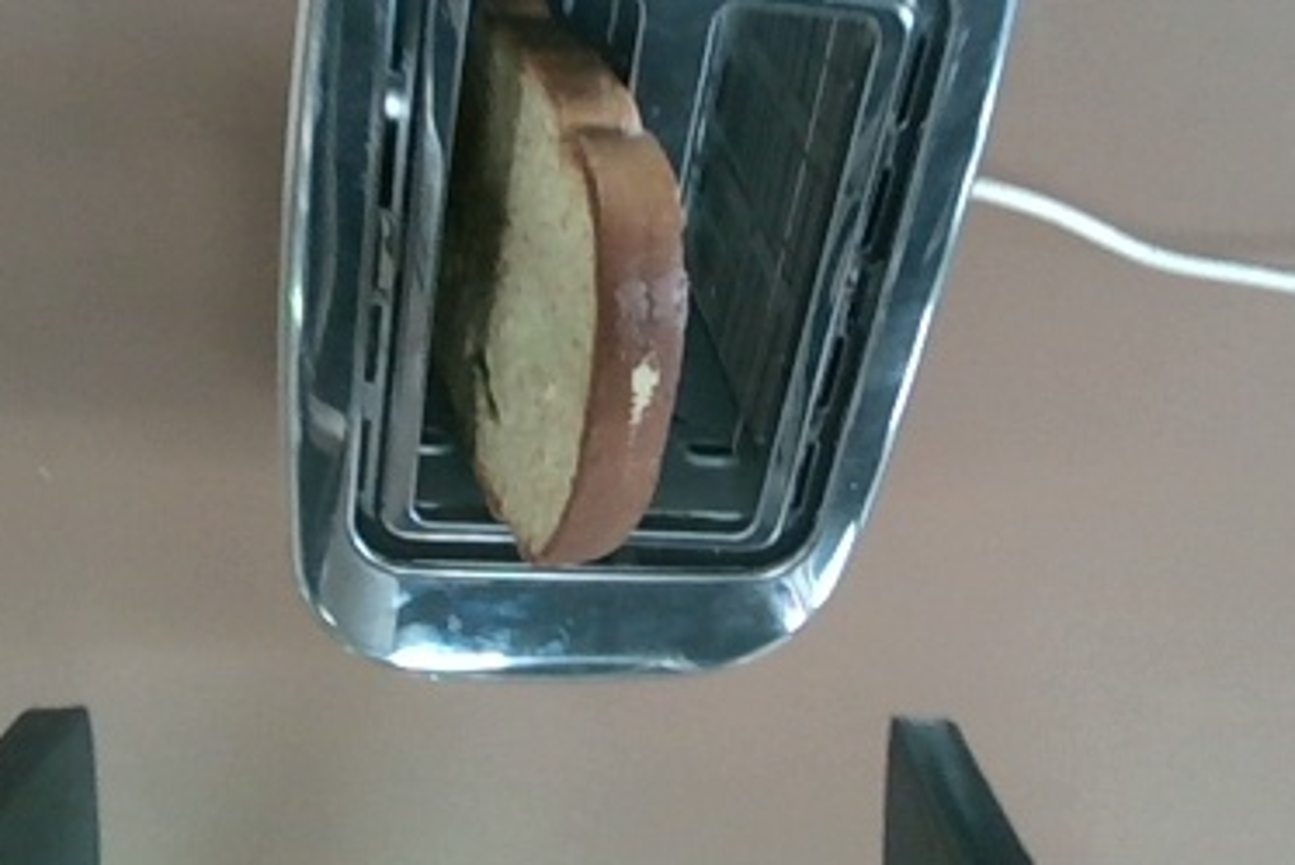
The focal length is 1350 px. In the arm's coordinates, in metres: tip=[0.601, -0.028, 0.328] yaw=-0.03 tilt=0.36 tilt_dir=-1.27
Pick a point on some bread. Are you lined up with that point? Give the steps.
Bread: pixel (560, 324)
Going straight down, the gripper lands at: (453, 218)
Error right in the picture: about 0.020 m
Error up in the picture: about -0.006 m
Picture right, in the arm's axes = (cos(yaw), sin(yaw)) = (cos(-0.03), sin(-0.03)) = (1.000, -0.030)
Picture up, in the arm's axes = (-sin(yaw), cos(yaw)) = (0.030, 1.000)
Move = error right * picture right + error up * picture up = 0.020 * (1.000, -0.030) + (-0.006) * (0.030, 1.000) = (0.020, -0.007) m
Target = tip + move = (0.601, -0.028) + (0.020, -0.007) = (0.621, -0.035) m
Length of the move = sqrt(0.020^2 + (-0.007)^2) = 0.021 m
Lined up (within 0.02 m)? 0.021 >= 0.02, so no
